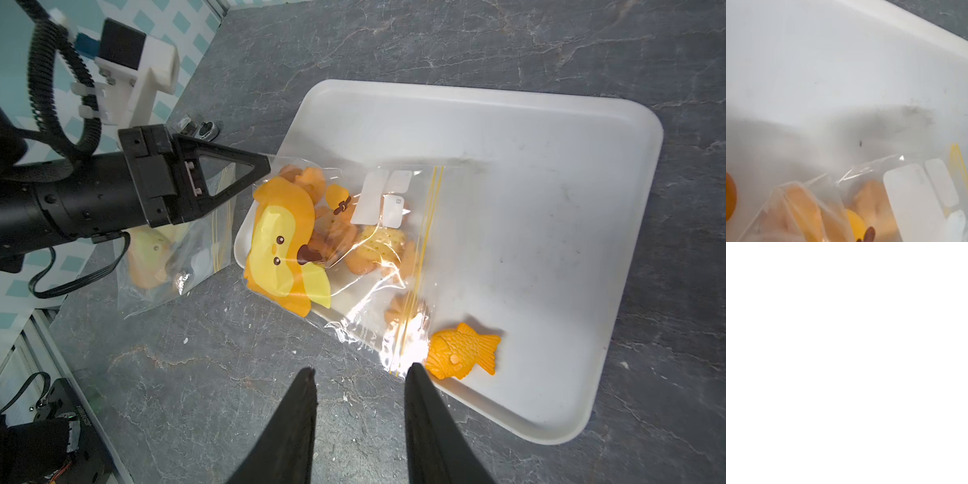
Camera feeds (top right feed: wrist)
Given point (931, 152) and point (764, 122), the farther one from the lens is point (931, 152).
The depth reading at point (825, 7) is 230 millimeters.
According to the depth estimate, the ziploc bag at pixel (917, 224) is 205 millimeters from the camera.
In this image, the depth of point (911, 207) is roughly 205 millimeters.
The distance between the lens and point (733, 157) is 168 millimeters.
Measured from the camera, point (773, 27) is 197 millimeters away.
